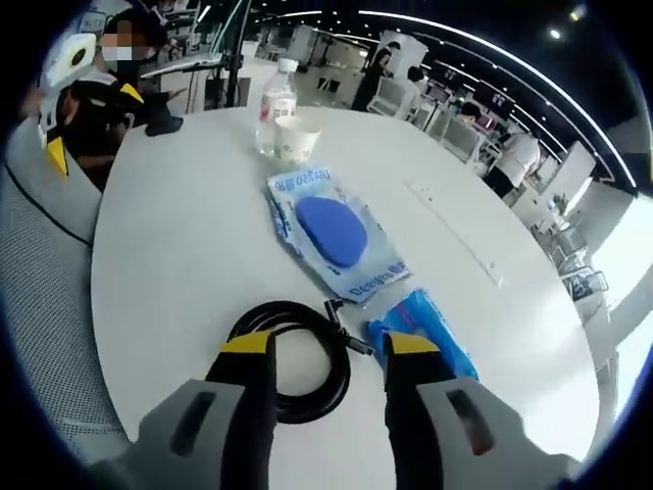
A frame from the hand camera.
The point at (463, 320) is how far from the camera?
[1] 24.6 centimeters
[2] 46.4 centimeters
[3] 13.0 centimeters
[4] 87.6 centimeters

1

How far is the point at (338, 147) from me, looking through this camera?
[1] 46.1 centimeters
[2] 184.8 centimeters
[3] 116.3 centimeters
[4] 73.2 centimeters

1

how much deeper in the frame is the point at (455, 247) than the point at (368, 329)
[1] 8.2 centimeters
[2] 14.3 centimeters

2

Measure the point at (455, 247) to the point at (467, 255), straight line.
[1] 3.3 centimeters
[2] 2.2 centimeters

1

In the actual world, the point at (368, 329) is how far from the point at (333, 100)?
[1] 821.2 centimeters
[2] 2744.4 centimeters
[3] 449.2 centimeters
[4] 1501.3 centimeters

3

